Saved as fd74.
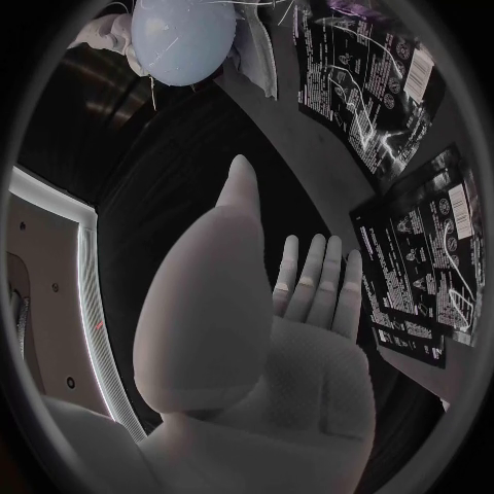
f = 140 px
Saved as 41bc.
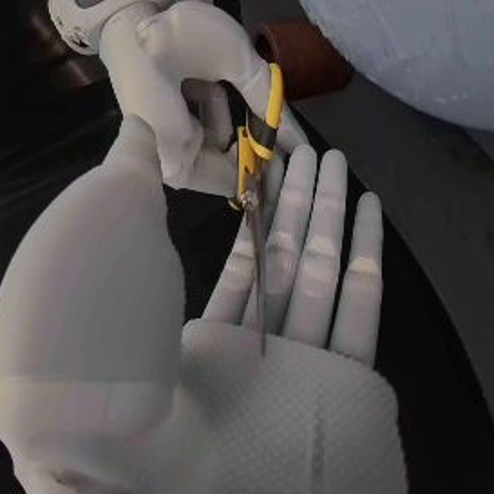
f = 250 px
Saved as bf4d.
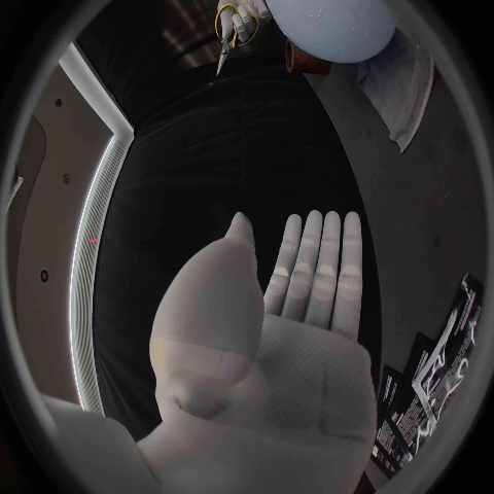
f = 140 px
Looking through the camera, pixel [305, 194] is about 62cm away.
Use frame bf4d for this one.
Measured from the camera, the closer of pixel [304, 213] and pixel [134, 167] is pixel [304, 213].
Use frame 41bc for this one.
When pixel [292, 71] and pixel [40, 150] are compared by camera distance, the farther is pixel [40, 150].
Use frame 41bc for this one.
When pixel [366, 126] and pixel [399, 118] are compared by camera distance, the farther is pixel [366, 126].
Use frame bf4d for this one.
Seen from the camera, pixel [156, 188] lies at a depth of 78cm.
